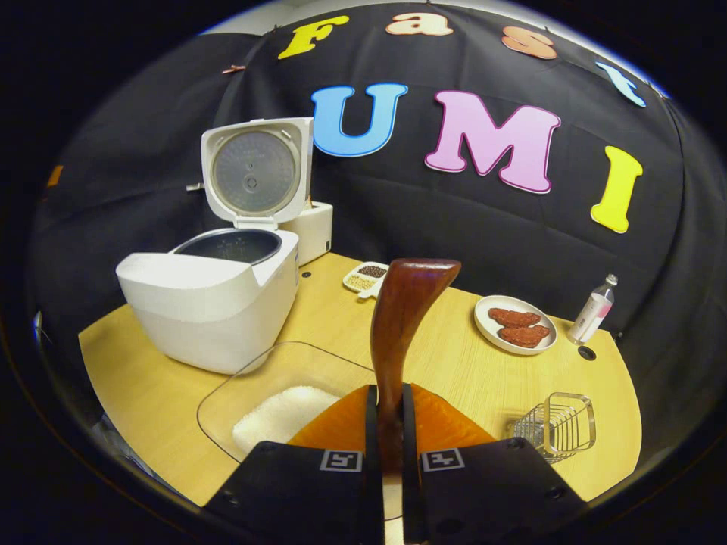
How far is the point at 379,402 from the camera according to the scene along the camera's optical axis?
109 millimetres

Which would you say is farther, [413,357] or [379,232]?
[379,232]

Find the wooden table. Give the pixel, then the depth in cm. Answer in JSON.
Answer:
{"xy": [448, 363], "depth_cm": 35.6}

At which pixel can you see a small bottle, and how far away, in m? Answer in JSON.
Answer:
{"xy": [591, 309], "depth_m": 0.338}

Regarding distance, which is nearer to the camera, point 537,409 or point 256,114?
point 537,409

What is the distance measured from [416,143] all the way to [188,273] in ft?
2.171

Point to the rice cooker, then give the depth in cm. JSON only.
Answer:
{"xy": [213, 303], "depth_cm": 21.0}

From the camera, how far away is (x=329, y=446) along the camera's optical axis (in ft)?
0.225

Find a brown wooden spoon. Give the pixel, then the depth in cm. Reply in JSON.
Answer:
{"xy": [398, 318], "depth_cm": 9.2}

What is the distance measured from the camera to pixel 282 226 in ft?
1.805

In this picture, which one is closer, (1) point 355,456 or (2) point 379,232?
(1) point 355,456

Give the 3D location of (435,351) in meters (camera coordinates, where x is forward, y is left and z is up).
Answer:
(0.384, -0.122, -0.155)

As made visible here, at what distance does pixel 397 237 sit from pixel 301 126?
0.480 metres

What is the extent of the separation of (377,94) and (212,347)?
32.75 inches

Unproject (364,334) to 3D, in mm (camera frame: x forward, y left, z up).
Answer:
(423, -1, -127)

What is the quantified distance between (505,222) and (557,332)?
36.5 cm

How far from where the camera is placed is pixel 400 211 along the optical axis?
69.7 centimetres

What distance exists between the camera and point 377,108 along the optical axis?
587 millimetres

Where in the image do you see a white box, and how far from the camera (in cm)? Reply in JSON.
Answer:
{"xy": [311, 227], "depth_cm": 63.9}

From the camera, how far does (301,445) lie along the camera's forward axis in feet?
0.224

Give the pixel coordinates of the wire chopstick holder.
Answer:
(560, 426)

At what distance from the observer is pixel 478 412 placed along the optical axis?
25.6 cm

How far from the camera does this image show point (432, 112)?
1.754ft
